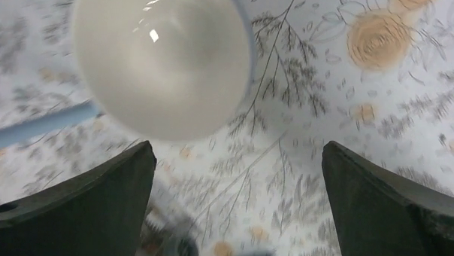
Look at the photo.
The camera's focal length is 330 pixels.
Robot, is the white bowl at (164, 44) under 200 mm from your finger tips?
yes
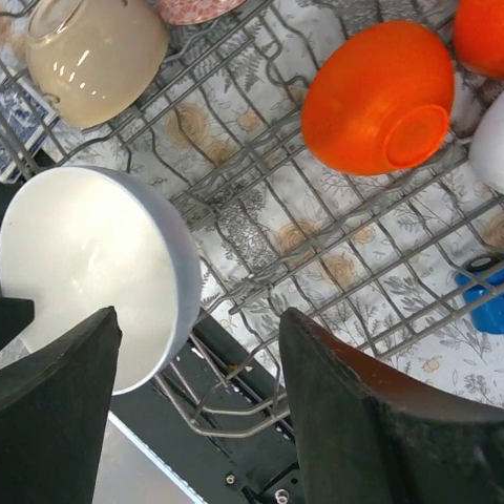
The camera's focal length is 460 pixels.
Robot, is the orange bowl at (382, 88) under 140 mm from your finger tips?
no
